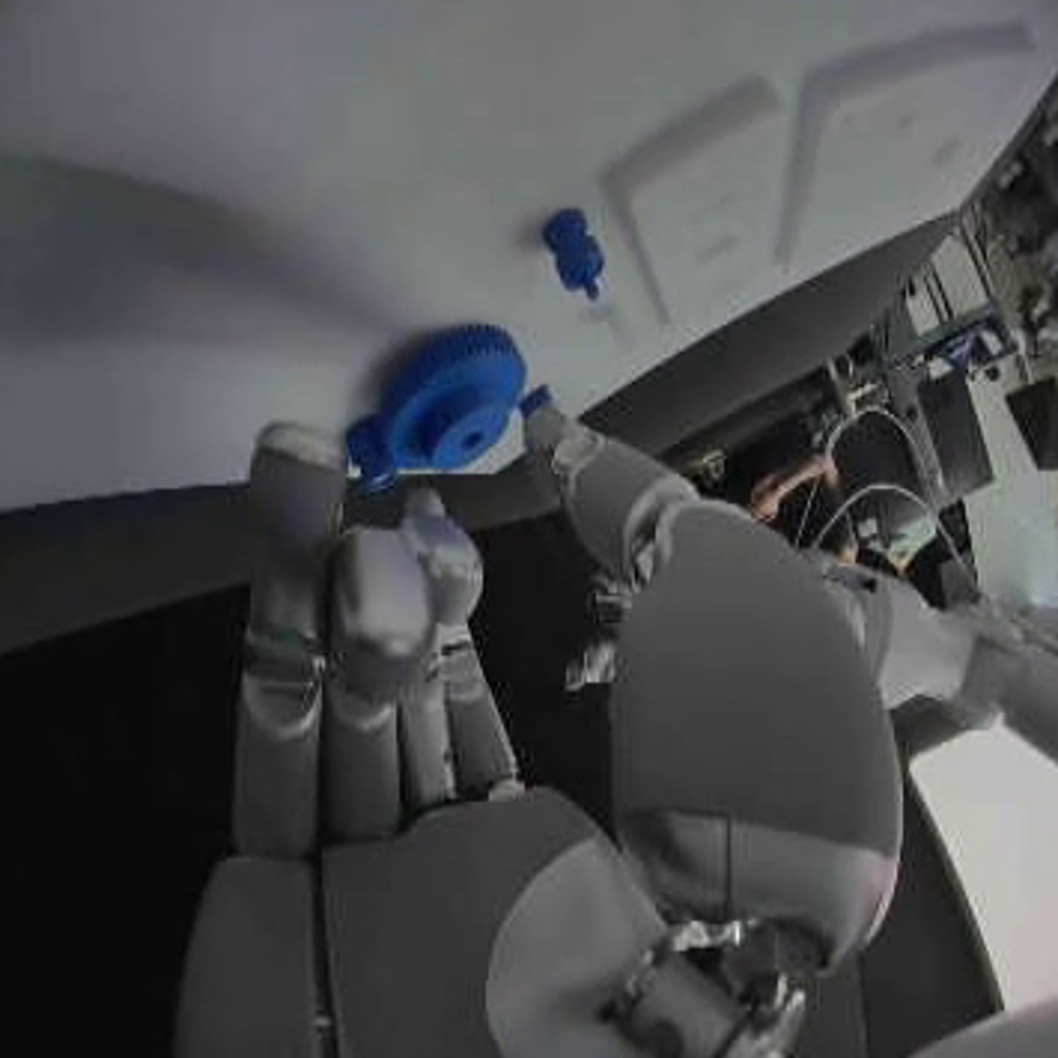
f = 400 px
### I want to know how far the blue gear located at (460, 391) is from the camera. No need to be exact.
0.14 m

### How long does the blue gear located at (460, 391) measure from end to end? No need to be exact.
0.08 m

